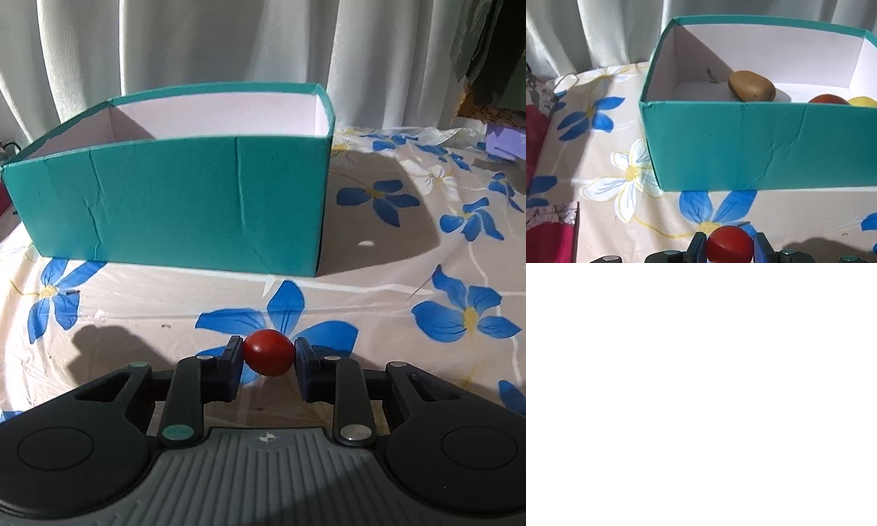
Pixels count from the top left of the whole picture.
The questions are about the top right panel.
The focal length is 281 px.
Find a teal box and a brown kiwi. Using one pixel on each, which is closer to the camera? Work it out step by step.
Teal box: pixel (763, 142), depth ≈ 22.9 cm
Brown kiwi: pixel (751, 86), depth ≈ 34.9 cm
Compare the depths: 22.9 < 34.9
Answer: teal box
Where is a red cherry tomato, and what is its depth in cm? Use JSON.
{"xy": [728, 248], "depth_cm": 13.3}
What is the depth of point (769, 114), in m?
0.206
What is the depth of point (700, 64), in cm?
38.7
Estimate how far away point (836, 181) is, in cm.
27.7
